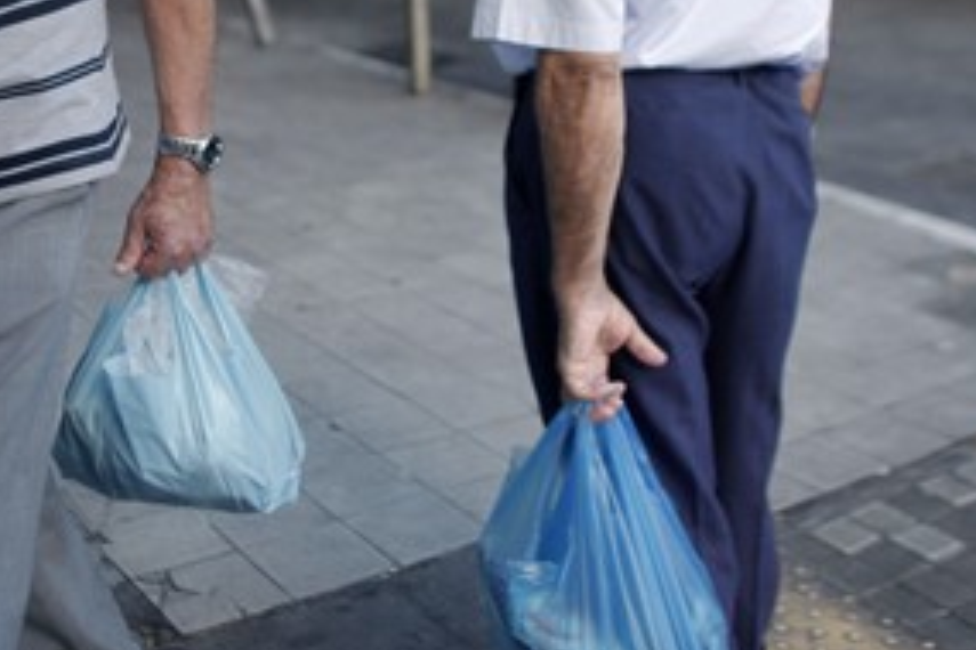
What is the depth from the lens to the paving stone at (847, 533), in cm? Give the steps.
Edge pixels: (811, 529), (882, 541)
True span across the view ≈ 16.0 cm
Span in the image = √((882 − 811)² + (541 − 529)²) = 72 px
Focal length ≈ 1600 px
Distance = focal length × true span / span in the image = 1600 × 16.0 / 72 = 355.6 cm
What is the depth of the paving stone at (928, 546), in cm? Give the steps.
Edge pixels: (893, 536), (964, 547)
True span across the view ≈ 15.8 cm
Span in the image = √((964 − 893)² + (547 − 536)²) = 72 px
Distance = focal length × true span / span in the image = 1600 × 15.8 / 72 = 351.1 cm
